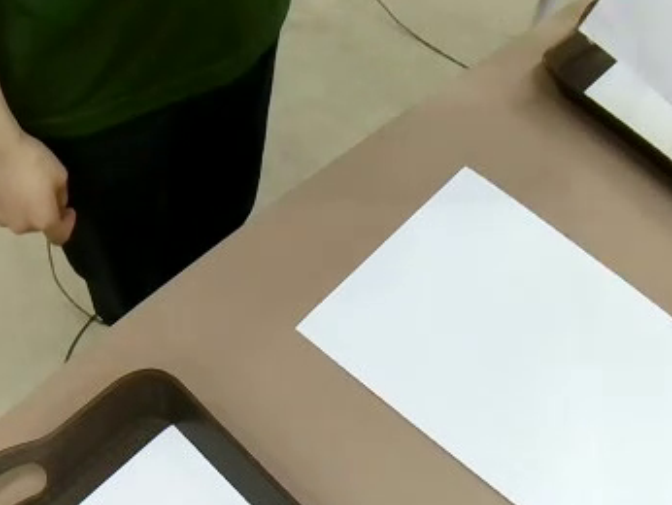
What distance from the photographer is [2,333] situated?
1.394 meters

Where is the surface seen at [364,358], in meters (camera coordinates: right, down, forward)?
(0.019, 0.072, 0.476)

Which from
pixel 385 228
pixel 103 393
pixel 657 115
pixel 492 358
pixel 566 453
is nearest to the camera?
pixel 103 393

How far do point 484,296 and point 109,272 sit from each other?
0.508 meters

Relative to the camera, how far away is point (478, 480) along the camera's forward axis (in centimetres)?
43.4

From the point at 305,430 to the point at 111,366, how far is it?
5.48 inches

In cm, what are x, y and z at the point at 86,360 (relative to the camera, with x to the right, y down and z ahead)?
(-17.1, 7.0, 45.6)

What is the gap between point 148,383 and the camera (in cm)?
42.3

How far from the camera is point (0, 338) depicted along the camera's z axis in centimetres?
138.6

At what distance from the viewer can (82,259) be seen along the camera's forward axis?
830mm

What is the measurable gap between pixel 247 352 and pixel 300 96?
147.2 centimetres

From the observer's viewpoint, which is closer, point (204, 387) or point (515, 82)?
point (204, 387)

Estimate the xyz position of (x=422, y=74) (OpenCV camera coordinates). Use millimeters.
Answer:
(239, -510, 1954)

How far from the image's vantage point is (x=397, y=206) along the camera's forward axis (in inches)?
21.64

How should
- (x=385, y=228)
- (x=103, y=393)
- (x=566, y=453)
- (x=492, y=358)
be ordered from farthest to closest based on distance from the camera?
(x=385, y=228) → (x=492, y=358) → (x=566, y=453) → (x=103, y=393)

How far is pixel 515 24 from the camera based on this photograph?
7.014 ft

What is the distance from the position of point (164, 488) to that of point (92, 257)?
46.5cm

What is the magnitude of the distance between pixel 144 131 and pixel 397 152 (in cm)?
25.5

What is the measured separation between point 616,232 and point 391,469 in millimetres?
286

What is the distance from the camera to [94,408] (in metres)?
0.410

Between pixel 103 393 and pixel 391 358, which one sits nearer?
pixel 103 393

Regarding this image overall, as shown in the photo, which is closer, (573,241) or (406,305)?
(406,305)

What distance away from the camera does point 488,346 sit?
48.9 centimetres
